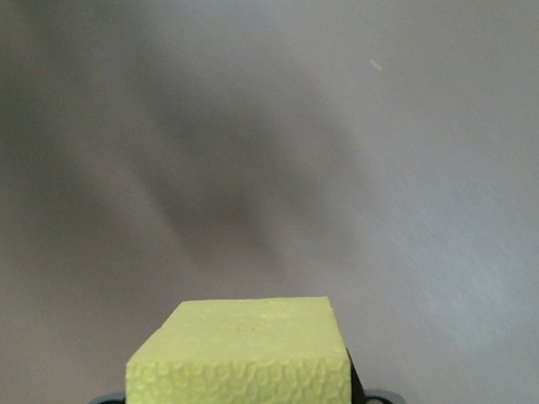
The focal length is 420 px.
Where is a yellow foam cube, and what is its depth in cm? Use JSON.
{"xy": [238, 385], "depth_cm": 11.2}
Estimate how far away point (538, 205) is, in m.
0.288
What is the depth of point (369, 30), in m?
0.291
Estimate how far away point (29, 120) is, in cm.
33.1
